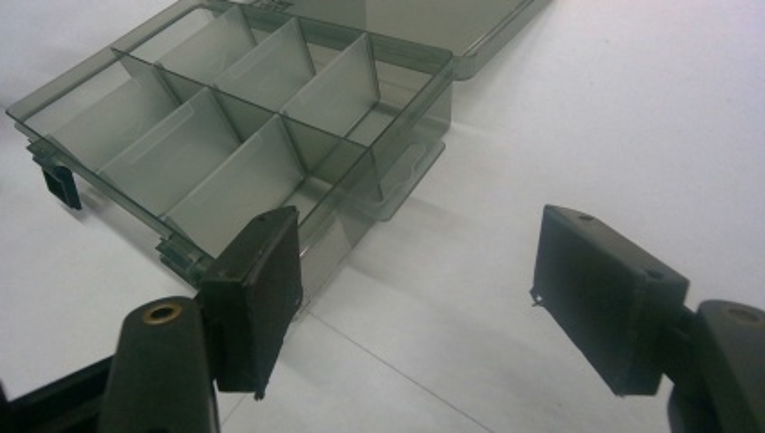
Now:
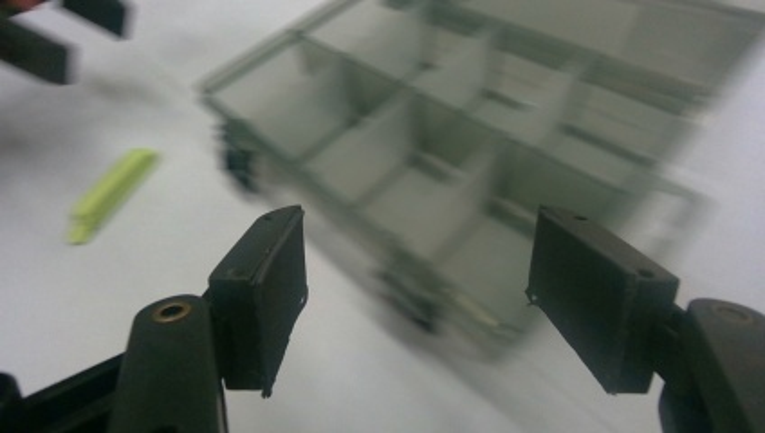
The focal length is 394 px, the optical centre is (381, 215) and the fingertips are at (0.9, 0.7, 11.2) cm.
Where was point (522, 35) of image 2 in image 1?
[315, 25]
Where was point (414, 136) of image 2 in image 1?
[228, 129]
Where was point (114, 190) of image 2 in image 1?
out of view
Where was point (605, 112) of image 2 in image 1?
[400, 85]
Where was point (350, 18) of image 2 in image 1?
[174, 30]
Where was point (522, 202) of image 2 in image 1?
[323, 175]
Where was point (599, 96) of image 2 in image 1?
[389, 70]
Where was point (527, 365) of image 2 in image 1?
[316, 318]
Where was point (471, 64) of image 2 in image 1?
[276, 57]
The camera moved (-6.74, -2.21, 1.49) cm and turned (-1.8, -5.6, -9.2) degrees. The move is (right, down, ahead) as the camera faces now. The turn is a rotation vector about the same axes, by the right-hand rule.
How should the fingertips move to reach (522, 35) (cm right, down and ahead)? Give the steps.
In image 1: (315, 25)
Lens distortion: small
Without the rotation = (315, 25) rotated by (1.8, 5.6, 9.2) degrees = (385, 6)
Disparity in x = 385 - 522 = -137 px
Pixels from centre = 385 - 381 = 4 px
Depth = (focal length * move right - pixels from centre * move ahead) / disparity = (394 * (-6.74) - 4 * 1.49) / (-137) = (-2655.56 - 5.96) / (-137) = -2661.52 / (-137) = 19.4 cm
Right of the camera = (x - centre x) * depth / focal length = (522 - 381) * 19.4 / 394 = 6.9 cm
Down from the camera = (y - centre y) * depth / focal length = (35 - 215) * 19.4 / 394 = -8.9 cm
Offset = (right, down, depth) - fingertips = (6.9, -8.9, 19.4) - (0.9, 0.7, 11.2) = (6.0, -9.6, 8.2) cm
Is that point where the fingertips would close? no
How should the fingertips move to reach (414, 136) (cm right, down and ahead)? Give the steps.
In image 1: (228, 129)
Lens distortion: small
Without the rotation = (228, 129) rotated by (1.8, 5.6, 9.2) degrees = (286, 99)
Disparity in x = 286 - 414 = -128 px
Pixels from centre = 286 - 381 = -95 px
Depth = (focal length * move right - pixels from centre * move ahead) / disparity = (394 * (-6.74) - (-95) * 1.49) / (-128) = (-2655.56 - (-141.55)) / (-128) = -2514.01 / (-128) = 19.6 cm
Right of the camera = (x - centre x) * depth / focal length = (414 - 381) * 19.6 / 394 = 1.6 cm
Down from the camera = (y - centre y) * depth / focal length = (136 - 215) * 19.6 / 394 = -3.9 cm
Offset = (right, down, depth) - fingertips = (1.6, -3.9, 19.6) - (0.9, 0.7, 11.2) = (0.7, -4.6, 8.4) cm
Is that point where the fingertips would close? no
